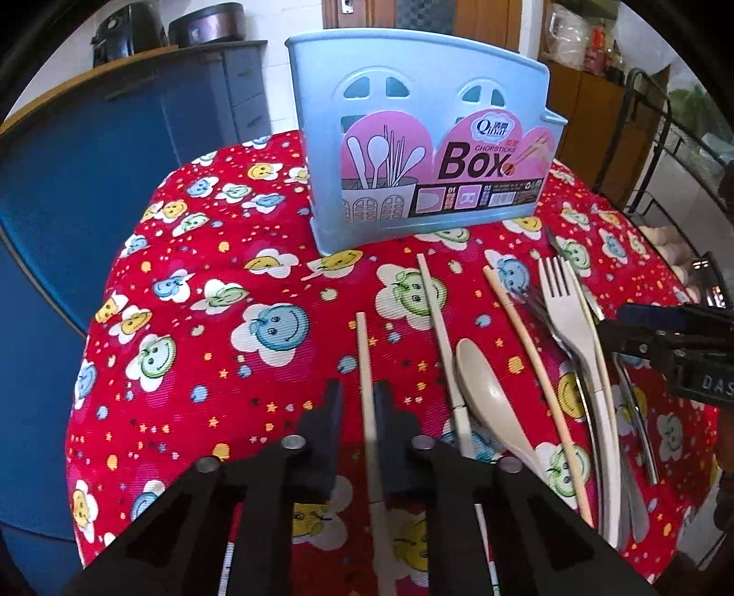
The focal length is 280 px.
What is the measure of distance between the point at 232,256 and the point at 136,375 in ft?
0.364

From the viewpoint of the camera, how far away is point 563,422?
10.4 centimetres

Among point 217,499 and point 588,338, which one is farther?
point 588,338

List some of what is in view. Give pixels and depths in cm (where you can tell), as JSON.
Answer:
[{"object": "blue cabinet", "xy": [92, 184]}, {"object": "beige fork", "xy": [569, 312], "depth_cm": 12.5}, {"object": "beige spoon", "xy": [486, 390], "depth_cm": 11.6}, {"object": "red smiley tablecloth", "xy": [207, 321], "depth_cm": 14.2}, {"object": "pale chopstick", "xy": [365, 349], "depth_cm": 13.3}]

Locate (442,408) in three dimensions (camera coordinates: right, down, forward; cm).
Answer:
(3.7, 4.3, 12.1)

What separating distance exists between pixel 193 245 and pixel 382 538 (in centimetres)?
23.4

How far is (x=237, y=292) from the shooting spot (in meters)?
0.170

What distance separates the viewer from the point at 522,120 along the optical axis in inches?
4.86

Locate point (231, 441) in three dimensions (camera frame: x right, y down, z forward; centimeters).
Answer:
(-5.8, 5.7, 10.9)

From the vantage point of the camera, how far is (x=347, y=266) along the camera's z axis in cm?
15.9

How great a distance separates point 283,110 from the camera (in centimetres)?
105.9

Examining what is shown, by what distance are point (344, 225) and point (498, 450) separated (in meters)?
0.149

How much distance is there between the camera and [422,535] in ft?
0.283

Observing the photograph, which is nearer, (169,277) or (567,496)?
(567,496)

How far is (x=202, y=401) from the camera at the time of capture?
0.116 metres

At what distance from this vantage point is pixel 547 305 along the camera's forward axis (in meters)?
0.129

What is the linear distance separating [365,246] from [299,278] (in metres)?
0.045

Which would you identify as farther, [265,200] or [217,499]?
[265,200]
